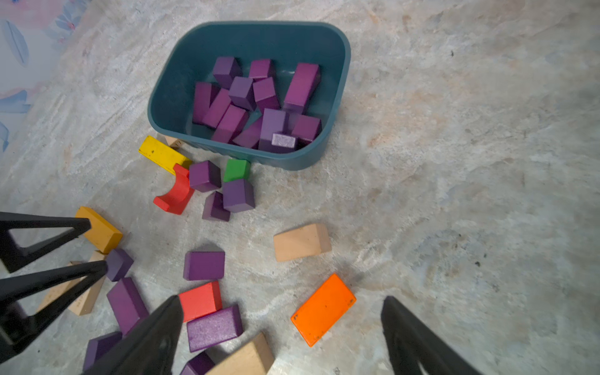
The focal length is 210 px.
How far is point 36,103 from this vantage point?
0.49 metres

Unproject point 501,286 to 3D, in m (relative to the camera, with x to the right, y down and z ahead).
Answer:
(0.208, 0.089, 0.203)

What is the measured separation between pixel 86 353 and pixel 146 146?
265 mm

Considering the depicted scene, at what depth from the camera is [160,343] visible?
0.08 m

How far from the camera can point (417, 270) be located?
0.728ft

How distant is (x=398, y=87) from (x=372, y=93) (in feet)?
0.11

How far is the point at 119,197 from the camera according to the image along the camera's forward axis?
0.35m

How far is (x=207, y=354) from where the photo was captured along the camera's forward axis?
0.823 ft

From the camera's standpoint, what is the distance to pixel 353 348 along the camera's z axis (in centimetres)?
21.8

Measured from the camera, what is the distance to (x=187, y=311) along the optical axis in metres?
0.25

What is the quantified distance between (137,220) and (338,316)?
1.027ft

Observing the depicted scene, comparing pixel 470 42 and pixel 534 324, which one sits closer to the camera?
pixel 534 324

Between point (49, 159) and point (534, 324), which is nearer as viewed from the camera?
point (534, 324)

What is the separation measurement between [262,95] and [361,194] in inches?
6.94

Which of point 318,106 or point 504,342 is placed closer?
point 504,342

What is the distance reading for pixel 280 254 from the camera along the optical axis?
0.25 m

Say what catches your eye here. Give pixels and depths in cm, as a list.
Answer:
- storage bin (246, 30): 27.5 cm
- orange block (323, 309): 20.9 cm

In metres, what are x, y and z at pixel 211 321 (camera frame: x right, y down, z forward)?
(-0.087, 0.144, 0.243)
